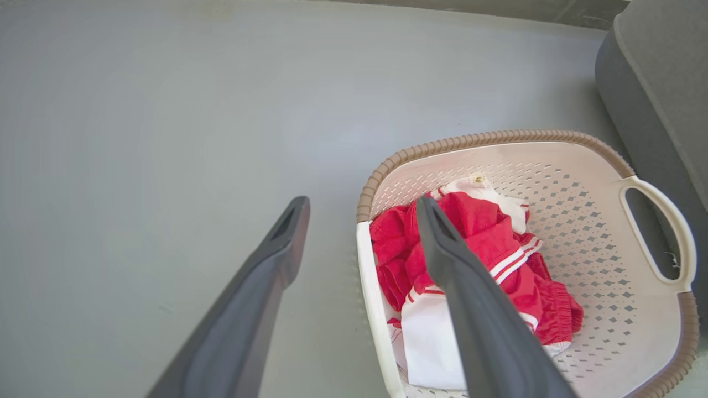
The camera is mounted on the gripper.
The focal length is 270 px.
Prompt: Tell me the distance from the camera to the spot at pixel (520,271).
Response: 26.7cm.

Prompt: Please report how much more distance separates the camera from the spot at pixel (358,108) than from the spot at pixel (198,299).
Response: 11.6cm.

Prompt: Can you tell how far the spot at pixel (364,240) is from the camera?
Response: 18.4cm.

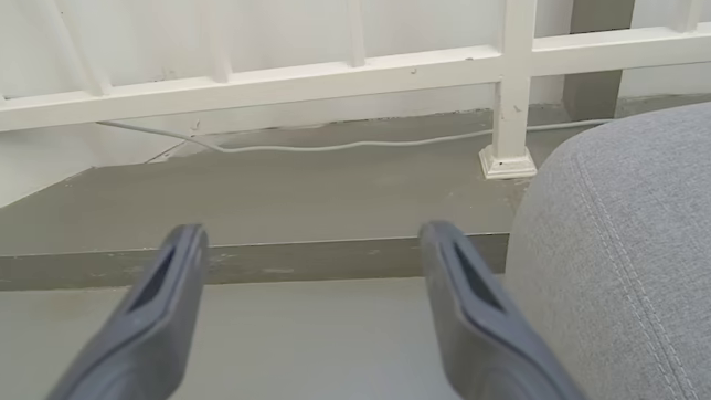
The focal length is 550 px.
Prompt: Tell me the distance from the camera to the spot at pixel (540,126).
Response: 89.7cm.

Prompt: Please report how much more distance separates the camera from the spot at pixel (580,17) than from the spot at pixel (511,254).
Response: 39.6cm.

Prompt: Can you tell how far the spot at pixel (556,32) is from the camera?
Response: 93.6cm.

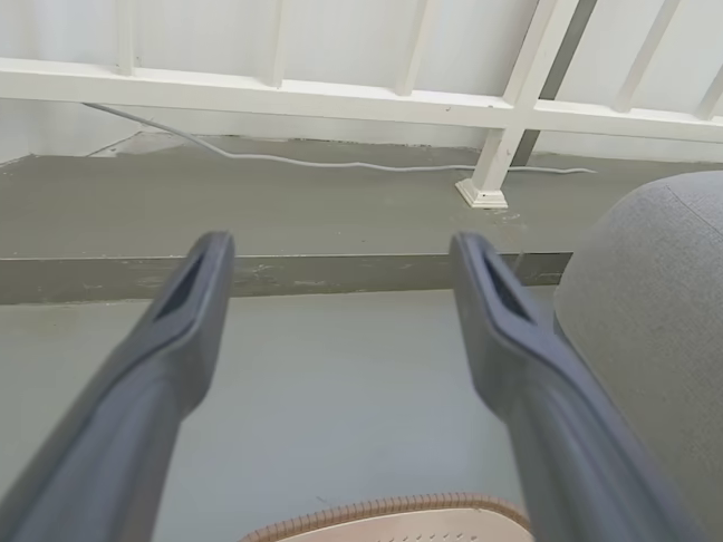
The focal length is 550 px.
Prompt: Tell me the distance from the camera to the spot at pixel (296,165).
Response: 92.4cm.

Prompt: Please report how much more distance separates the camera from the spot at pixel (300,152) than from the spot at pixel (202,428).
Response: 35.9cm.

Prompt: Can you tell how far the spot at pixel (336,441) is from the camera?
Response: 63.3cm.

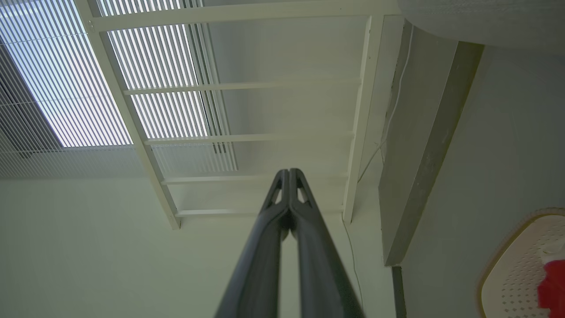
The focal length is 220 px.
Prompt: Tell me the distance from the camera to the spot at pixel (327,148).
Response: 107.7cm.

Prompt: Please report how much more distance separates the camera from the spot at pixel (370,134) than from the spot at pixel (518,204).
Response: 58.1cm.

Prompt: Can you tell how far the spot at pixel (56,13) is from the camera?
Response: 80.0cm.

